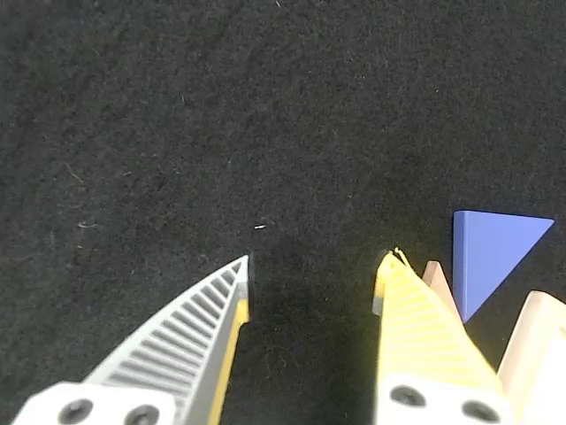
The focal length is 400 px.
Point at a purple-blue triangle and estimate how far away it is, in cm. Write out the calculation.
Pixel: (491, 243)
Opposite edges: (453, 222), (511, 273)
Size in pixels = sqrt((511 - 453)^2 + (273 - 222)^2) = 77 px
Actual size: about 3.3 cm
Depth = focal length * actual size / size in pixels = 400 * 3.3 / 77 = 17.1 cm
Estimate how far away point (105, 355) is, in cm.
14.1
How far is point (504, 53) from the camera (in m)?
0.190
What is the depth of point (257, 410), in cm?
15.1
